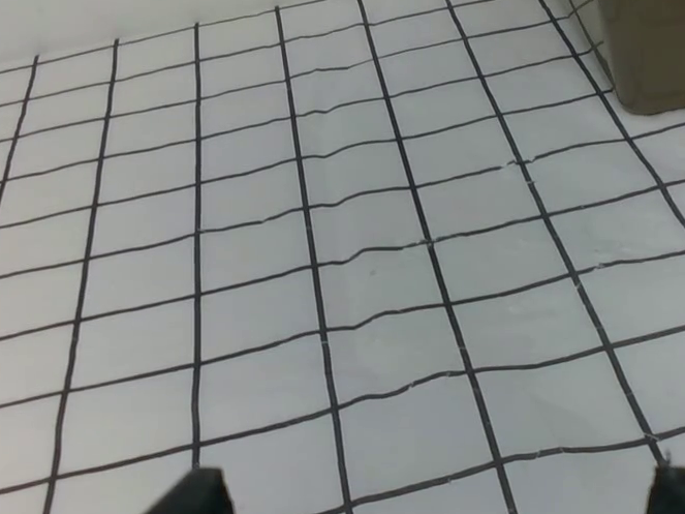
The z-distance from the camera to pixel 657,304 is 12.6 in.
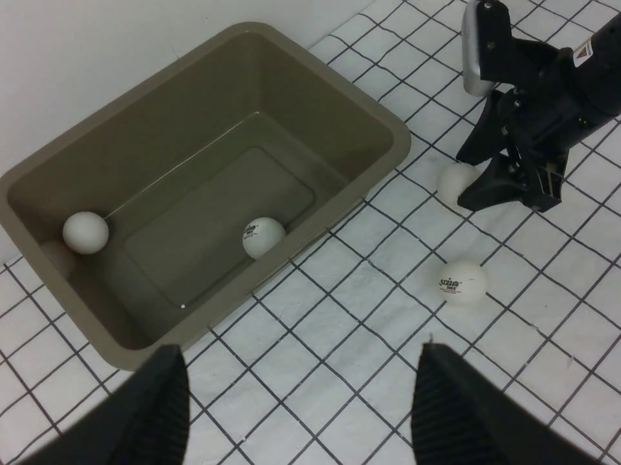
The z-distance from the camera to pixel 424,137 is 23.9 in.
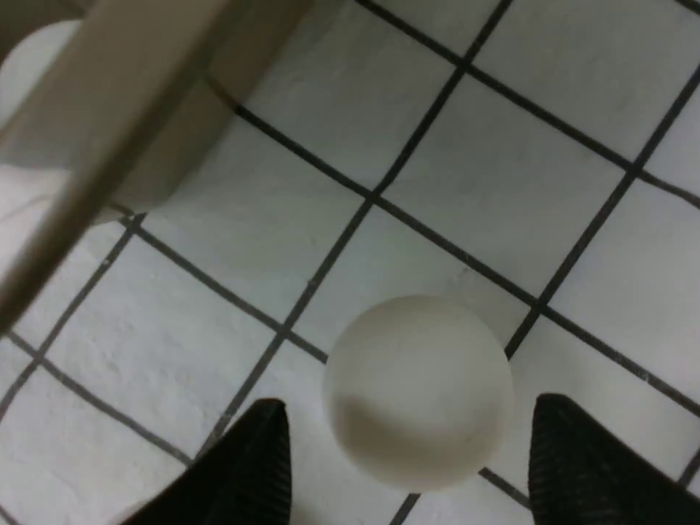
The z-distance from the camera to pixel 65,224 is 2.8 in.
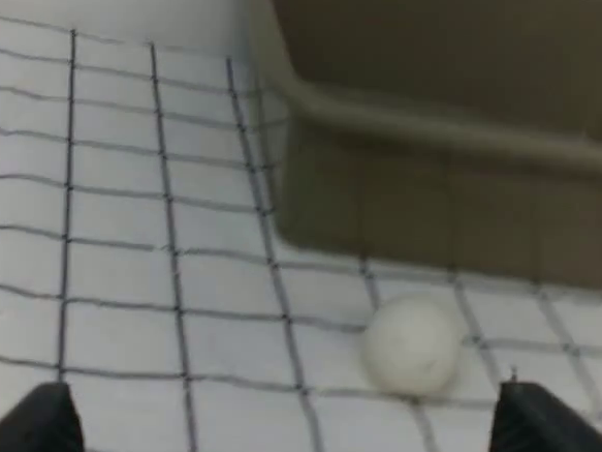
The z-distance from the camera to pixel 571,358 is 17.7 in.
